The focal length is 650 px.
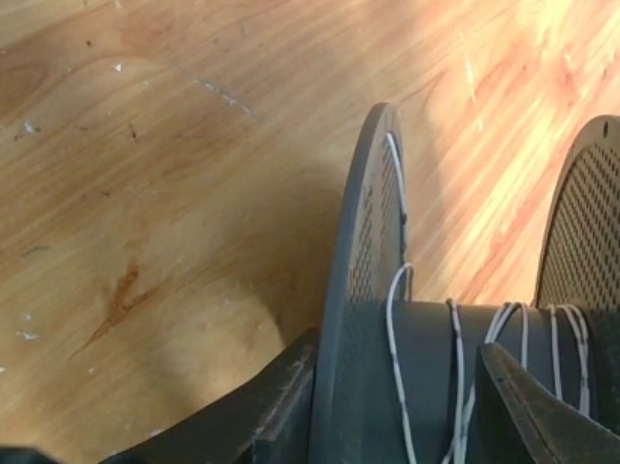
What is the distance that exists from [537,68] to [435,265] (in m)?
0.160

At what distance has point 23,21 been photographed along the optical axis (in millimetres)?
165

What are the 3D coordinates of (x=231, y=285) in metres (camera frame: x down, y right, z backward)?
(0.018, -0.025, -0.223)

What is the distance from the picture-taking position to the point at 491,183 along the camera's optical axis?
0.364m

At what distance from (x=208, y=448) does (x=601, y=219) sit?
0.151m

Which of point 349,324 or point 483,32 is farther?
point 483,32

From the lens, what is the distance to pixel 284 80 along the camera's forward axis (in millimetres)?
231

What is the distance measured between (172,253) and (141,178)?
0.082 ft

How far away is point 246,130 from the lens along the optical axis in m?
0.220

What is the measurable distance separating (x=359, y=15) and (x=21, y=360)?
171 millimetres

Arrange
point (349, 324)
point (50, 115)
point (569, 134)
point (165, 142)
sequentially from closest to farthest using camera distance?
point (349, 324) < point (50, 115) < point (165, 142) < point (569, 134)

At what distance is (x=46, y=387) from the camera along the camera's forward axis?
0.583 ft

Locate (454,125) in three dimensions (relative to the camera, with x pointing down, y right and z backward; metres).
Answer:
(-0.054, 0.074, -0.325)

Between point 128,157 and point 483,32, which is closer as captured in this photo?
point 128,157

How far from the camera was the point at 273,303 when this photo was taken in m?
0.239

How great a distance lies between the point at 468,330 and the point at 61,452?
0.383ft

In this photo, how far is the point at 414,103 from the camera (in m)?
0.295

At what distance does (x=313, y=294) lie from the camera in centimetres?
25.5

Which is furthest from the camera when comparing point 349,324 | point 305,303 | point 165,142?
point 305,303

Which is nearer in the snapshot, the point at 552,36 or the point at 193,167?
the point at 193,167

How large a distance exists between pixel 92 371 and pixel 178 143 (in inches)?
2.72

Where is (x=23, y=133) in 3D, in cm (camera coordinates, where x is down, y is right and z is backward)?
(-2.3, -6.7, -16.7)

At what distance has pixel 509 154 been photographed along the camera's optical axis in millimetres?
378
